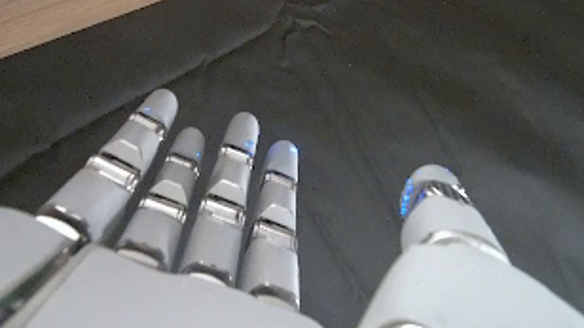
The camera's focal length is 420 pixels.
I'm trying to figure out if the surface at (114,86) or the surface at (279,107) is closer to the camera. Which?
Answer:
surface at (114,86)
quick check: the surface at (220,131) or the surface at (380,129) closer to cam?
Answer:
surface at (220,131)
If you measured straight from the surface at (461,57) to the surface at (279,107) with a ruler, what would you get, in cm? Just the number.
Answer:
26.7
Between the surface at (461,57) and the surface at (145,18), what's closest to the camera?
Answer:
surface at (145,18)
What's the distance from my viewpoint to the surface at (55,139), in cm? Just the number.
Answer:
37.7
